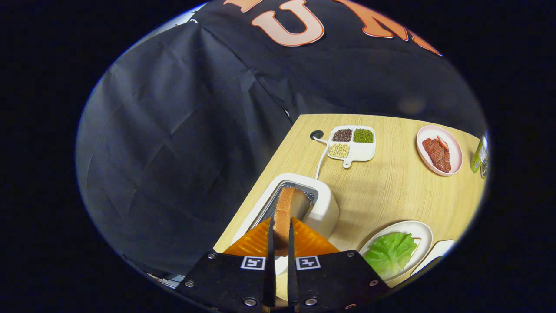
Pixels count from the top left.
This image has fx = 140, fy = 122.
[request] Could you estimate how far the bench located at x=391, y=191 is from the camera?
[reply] The depth is 28 cm.
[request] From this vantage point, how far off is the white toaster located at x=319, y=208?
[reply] About 19 cm from the camera.
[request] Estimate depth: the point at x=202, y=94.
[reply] Roughly 62 cm.
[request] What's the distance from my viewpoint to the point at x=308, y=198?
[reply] The point at x=308, y=198 sits about 20 cm away.
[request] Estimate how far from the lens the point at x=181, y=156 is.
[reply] The camera is 62 cm from the point at x=181, y=156.
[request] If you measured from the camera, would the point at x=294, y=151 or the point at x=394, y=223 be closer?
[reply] The point at x=394, y=223 sits closer.
